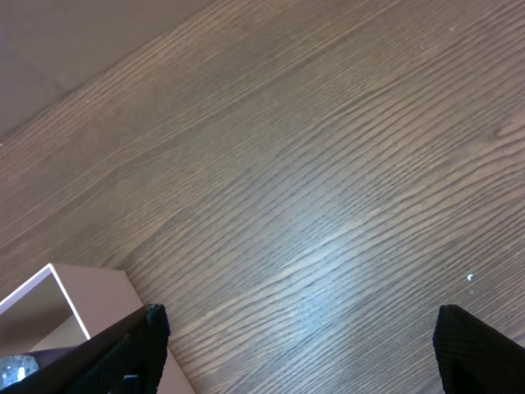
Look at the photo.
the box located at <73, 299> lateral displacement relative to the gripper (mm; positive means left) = +193
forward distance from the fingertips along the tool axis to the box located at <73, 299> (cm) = 16.7
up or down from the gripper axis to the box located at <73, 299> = down
